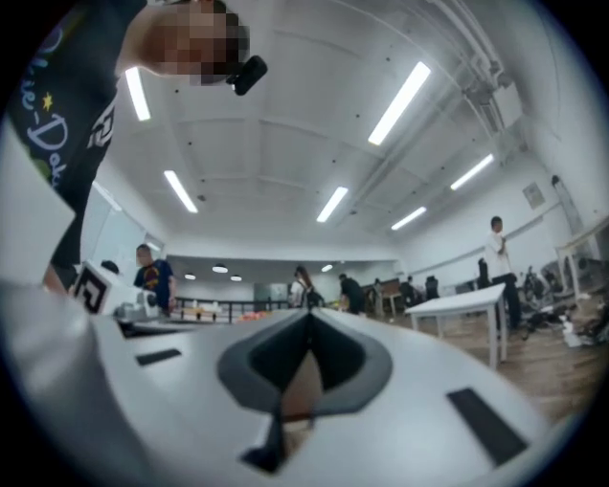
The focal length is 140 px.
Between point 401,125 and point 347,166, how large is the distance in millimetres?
1370

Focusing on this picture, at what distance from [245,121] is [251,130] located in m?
0.188

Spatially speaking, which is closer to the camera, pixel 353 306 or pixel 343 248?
pixel 353 306

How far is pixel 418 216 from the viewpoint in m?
4.136

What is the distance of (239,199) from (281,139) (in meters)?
2.149

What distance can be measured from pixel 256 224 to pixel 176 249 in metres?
2.429

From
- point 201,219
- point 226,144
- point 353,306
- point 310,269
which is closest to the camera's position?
point 226,144

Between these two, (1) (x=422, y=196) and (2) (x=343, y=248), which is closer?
(1) (x=422, y=196)

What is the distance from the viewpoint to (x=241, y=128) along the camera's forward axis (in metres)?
2.035

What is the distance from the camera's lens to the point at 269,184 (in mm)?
3382

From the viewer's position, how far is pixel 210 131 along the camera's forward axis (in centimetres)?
194.9

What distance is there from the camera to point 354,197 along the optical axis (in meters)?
3.645

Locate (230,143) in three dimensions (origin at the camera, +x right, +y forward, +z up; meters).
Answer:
(-1.451, 2.276, 1.911)

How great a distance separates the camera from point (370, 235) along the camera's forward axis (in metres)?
5.129

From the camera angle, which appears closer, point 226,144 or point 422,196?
point 226,144

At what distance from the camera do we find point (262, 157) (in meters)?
2.678

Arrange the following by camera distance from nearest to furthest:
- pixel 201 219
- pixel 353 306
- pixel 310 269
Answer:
pixel 353 306 → pixel 201 219 → pixel 310 269

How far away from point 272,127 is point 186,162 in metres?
1.898

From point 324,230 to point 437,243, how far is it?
3.800m

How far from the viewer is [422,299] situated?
136.58 inches

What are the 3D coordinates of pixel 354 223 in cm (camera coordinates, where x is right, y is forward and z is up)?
(177.6, 487.7, 70.9)

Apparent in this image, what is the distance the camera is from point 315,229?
4633 mm

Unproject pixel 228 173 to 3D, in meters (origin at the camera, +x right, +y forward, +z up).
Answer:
(-1.785, 2.943, 1.616)
